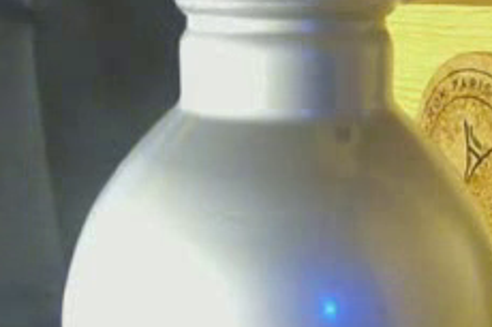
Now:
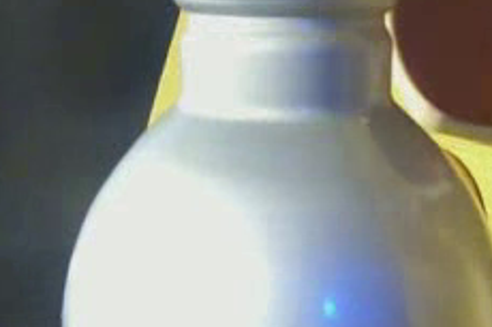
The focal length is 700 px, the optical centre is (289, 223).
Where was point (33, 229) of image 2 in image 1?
hidden
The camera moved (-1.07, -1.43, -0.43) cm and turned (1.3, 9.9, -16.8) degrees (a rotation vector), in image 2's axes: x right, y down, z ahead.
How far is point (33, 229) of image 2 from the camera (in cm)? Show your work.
Same point in image 1: hidden, so can't triangulate
Depth: about 67.0 cm
